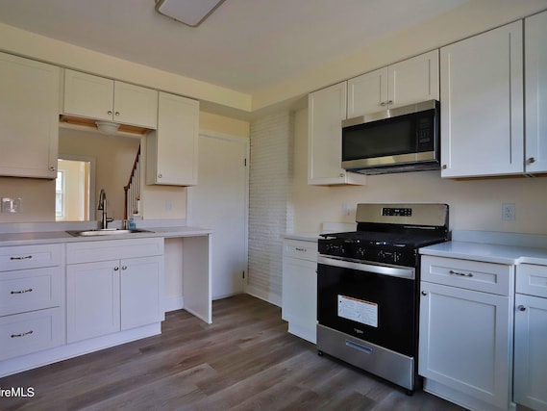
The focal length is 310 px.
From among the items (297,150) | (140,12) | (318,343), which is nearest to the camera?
(140,12)

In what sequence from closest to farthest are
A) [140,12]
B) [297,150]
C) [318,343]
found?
[140,12] → [318,343] → [297,150]

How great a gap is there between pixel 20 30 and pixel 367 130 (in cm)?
268

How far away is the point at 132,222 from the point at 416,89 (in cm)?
275

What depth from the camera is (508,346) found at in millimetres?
1593

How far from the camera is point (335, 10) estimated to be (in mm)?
2006

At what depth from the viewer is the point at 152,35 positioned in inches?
90.0

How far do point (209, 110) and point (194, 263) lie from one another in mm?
1737

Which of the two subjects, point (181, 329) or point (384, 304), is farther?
point (181, 329)

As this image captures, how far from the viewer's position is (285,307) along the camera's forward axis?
2.80 m

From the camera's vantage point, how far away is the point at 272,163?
12.1ft

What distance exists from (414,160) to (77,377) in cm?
271

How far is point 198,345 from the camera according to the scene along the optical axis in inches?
99.0

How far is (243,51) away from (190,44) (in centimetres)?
43

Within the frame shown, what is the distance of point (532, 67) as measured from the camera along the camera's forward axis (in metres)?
1.74

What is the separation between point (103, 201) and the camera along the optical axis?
2870 millimetres

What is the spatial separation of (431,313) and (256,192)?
249cm

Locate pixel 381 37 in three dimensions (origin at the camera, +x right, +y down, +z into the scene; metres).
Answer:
(0.82, -1.28, 2.34)

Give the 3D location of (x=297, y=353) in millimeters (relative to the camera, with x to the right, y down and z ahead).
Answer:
(187, 1167, 2415)

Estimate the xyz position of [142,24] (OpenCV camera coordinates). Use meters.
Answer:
(-0.93, -1.28, 2.15)

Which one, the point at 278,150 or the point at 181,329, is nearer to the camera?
the point at 181,329

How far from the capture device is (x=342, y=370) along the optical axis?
86.4 inches

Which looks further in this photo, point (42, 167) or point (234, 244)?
point (234, 244)
